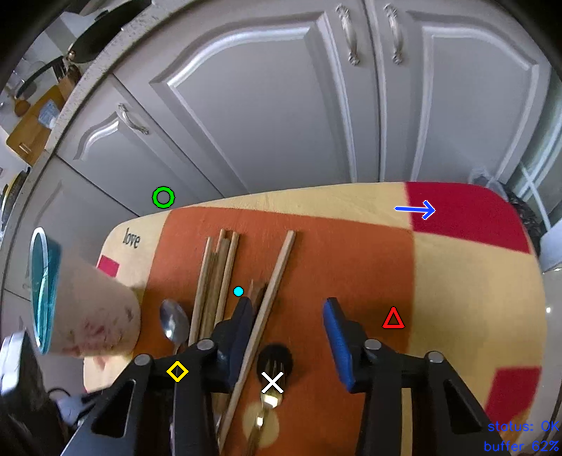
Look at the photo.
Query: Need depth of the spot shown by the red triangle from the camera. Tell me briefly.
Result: Approximately 0.126 m.
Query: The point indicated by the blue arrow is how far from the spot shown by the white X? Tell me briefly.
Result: approx 0.178 m
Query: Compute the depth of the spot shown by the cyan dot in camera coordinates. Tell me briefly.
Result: About 0.171 m from the camera.
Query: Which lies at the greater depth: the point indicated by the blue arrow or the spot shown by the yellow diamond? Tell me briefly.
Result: The point indicated by the blue arrow.
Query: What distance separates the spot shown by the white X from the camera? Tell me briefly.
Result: 0.131 m.
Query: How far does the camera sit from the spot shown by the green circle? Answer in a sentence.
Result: That's 0.637 m.
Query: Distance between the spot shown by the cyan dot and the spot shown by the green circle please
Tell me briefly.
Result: Around 0.627 m.
